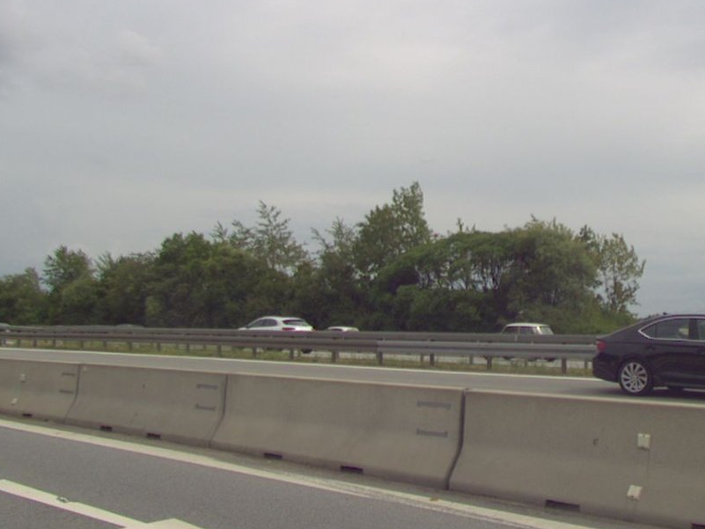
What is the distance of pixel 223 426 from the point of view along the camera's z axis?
978 cm

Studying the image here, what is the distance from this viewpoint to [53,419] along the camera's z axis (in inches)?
493

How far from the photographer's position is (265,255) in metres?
80.4

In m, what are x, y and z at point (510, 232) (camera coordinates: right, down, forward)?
(10.87, -2.10, 59.31)

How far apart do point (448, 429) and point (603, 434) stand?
1553mm

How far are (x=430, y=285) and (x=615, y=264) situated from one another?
13.0 m

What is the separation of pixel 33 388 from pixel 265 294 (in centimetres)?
6384

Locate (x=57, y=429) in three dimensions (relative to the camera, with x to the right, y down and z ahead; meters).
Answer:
(-3.90, 2.14, 12.03)

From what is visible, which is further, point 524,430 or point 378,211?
point 378,211

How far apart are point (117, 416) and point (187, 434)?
1.74m

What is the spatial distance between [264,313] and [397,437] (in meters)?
67.3

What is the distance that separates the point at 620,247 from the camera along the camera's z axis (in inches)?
2313

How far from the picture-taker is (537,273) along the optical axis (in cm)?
5443

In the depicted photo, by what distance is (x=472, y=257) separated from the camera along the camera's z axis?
2246 inches

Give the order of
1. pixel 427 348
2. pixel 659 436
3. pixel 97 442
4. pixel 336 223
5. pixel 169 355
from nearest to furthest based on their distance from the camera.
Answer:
1. pixel 659 436
2. pixel 97 442
3. pixel 427 348
4. pixel 169 355
5. pixel 336 223

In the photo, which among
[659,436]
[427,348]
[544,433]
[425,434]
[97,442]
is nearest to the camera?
[659,436]

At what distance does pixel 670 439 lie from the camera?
19.4 feet

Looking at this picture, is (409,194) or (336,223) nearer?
(409,194)

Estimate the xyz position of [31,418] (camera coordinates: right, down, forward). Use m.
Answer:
(-4.60, 2.17, 13.04)

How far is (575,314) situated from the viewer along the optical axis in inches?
2066

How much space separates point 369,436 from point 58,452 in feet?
12.4

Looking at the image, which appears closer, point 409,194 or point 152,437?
point 152,437

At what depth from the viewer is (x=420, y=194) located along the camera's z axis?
68207mm
